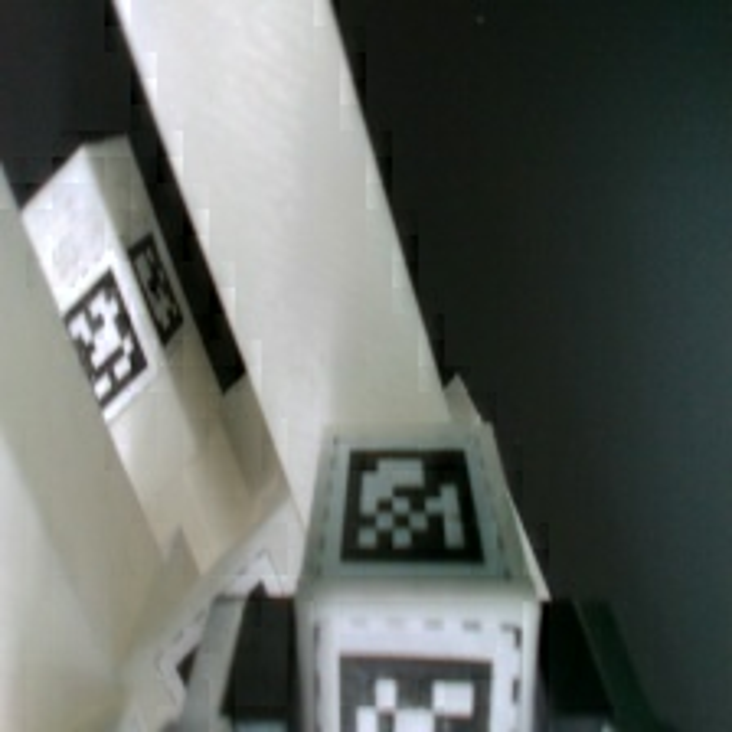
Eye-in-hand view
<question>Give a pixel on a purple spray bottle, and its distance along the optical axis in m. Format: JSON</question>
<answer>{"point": null, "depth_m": null}</answer>
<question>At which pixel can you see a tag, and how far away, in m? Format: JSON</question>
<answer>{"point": [116, 328], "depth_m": 0.158}</answer>
